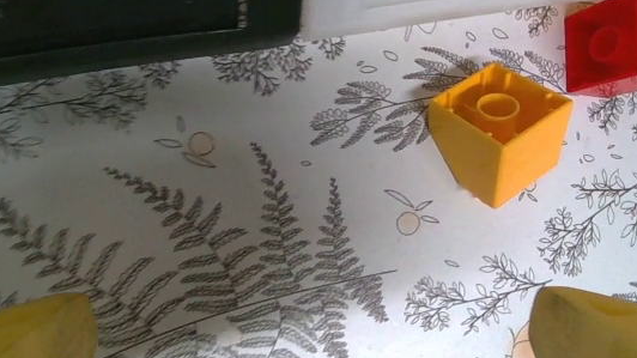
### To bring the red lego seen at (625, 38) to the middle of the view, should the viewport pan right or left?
right

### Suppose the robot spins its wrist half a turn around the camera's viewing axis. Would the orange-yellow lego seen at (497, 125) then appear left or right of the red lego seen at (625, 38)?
right

